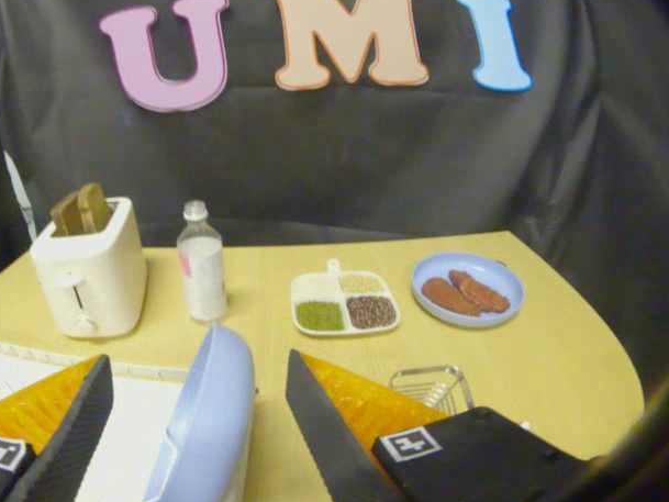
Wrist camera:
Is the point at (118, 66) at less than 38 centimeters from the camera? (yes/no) no
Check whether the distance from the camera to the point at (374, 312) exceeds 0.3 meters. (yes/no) yes
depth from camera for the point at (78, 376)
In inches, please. 4.0 inches
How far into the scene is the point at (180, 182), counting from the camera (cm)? 77.8 centimeters
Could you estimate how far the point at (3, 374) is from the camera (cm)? 29.8 centimeters
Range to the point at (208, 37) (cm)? 61.0 centimeters
